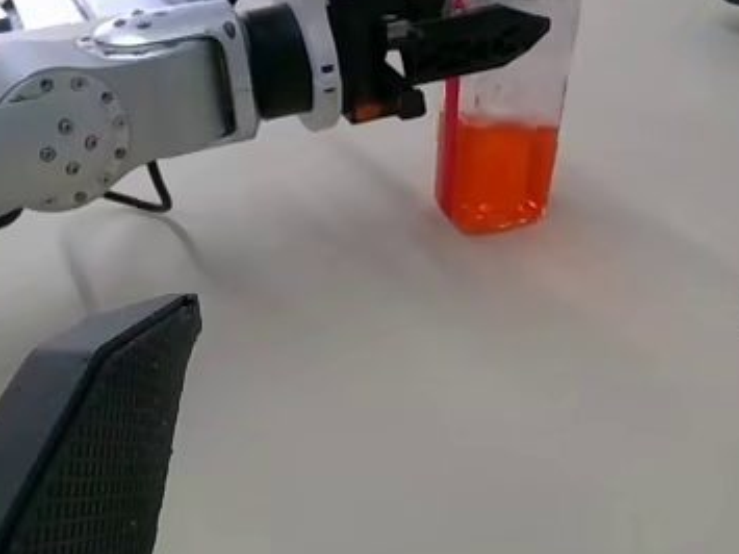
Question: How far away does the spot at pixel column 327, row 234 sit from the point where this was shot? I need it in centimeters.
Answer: It's 42.8 cm away.

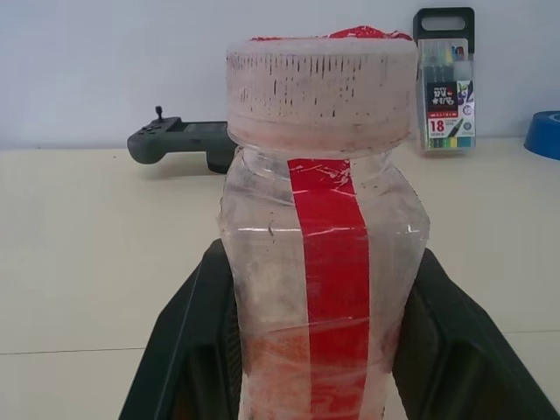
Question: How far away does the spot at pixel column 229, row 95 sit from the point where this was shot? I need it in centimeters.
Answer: It's 6.6 cm away.

